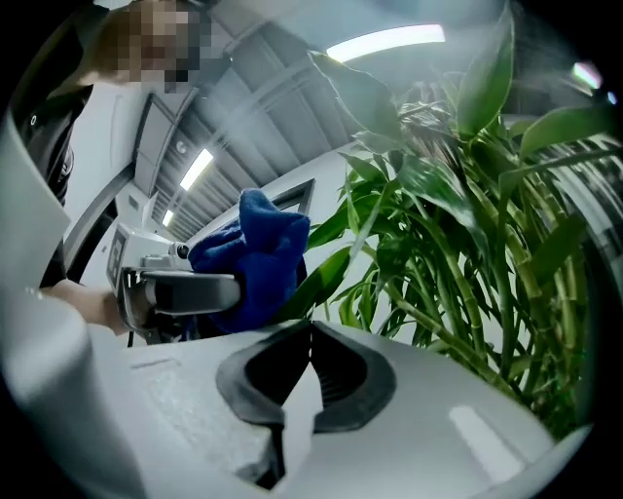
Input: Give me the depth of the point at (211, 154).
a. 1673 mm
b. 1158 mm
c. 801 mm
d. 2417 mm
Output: a. 1673 mm
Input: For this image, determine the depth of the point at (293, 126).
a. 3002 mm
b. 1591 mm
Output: b. 1591 mm
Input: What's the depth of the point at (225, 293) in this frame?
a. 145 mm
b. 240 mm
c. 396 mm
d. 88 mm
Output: d. 88 mm
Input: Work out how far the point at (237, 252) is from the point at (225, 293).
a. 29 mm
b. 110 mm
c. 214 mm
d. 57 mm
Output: a. 29 mm
